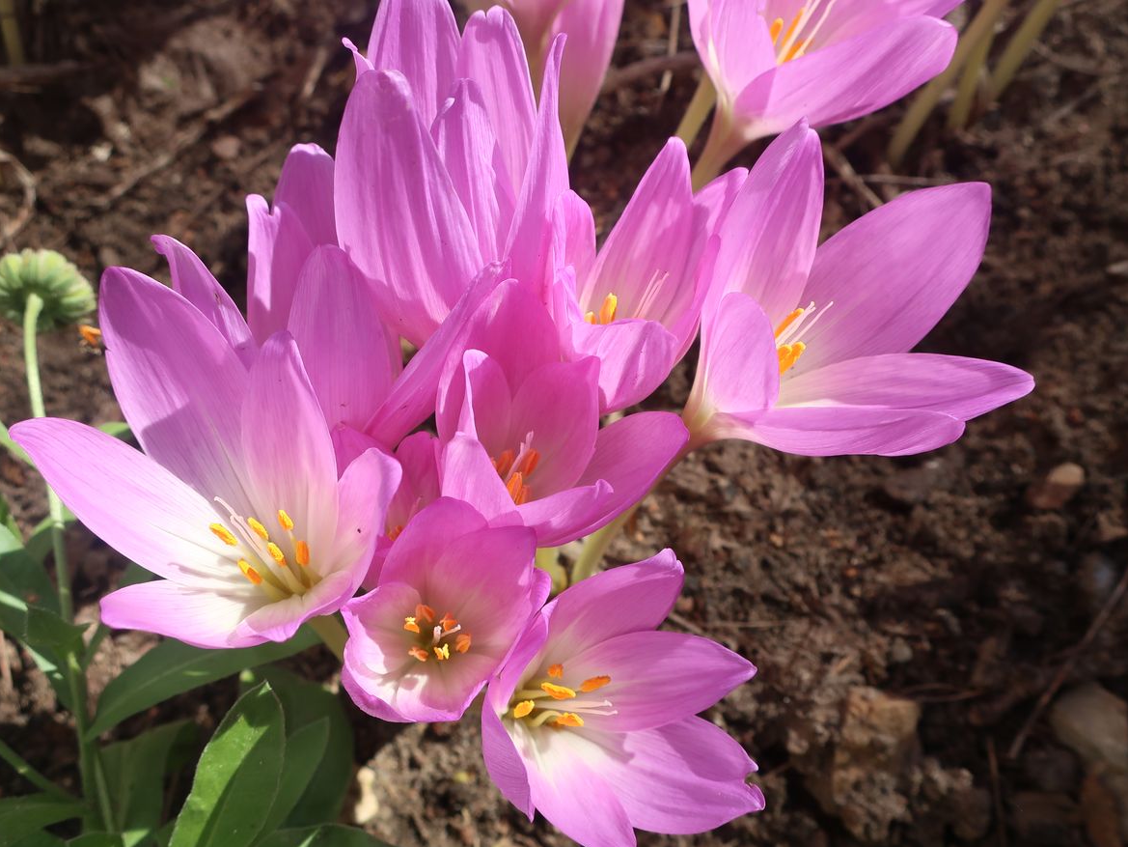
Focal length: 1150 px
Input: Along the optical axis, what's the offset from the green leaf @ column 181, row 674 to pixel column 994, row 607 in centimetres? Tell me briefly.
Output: Pixel column 994, row 607 sits 6.7 centimeters further back.
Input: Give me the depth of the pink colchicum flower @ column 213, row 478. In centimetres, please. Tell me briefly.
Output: The pink colchicum flower @ column 213, row 478 sits about 20.9 centimeters away.
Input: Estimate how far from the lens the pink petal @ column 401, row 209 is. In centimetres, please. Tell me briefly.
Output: Depth: 19.0 centimeters.
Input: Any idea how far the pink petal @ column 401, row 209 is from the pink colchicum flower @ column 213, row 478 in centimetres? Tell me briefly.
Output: approx 6.1 centimeters
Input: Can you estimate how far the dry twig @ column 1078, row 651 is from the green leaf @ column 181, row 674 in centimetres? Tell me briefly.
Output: Around 21.4 centimeters, point to point.
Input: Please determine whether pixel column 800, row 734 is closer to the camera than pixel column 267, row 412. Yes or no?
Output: no
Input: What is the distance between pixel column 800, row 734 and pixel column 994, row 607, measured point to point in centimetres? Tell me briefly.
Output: That's roughly 6.3 centimeters.
